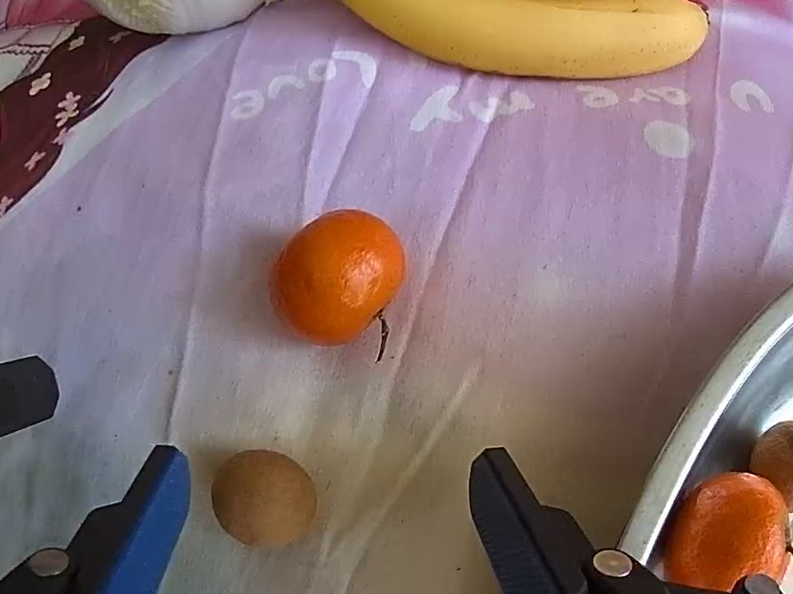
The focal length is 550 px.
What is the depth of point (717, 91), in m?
0.158
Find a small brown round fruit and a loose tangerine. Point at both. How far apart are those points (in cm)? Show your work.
Small brown round fruit: pixel (264, 498), depth ~ 12.3 cm
Loose tangerine: pixel (338, 274), depth ~ 13.1 cm
Gap in the image plane ~ 5.6 cm
Depth gap = 13.1 - 12.3 = 0.8 cm
Distance = sqrt(gap in the image plane**2 + depth gap**2) = sqrt(5.6**2 + 0.8**2) = 5.7 cm
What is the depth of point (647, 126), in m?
0.155
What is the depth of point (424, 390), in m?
0.142
